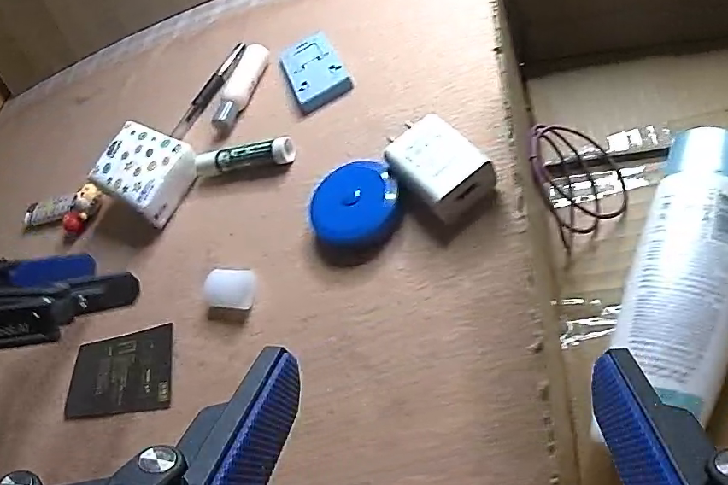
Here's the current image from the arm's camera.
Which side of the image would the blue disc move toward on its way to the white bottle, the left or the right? right
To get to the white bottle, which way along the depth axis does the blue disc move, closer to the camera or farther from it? closer
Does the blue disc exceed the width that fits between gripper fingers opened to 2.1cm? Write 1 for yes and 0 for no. 1
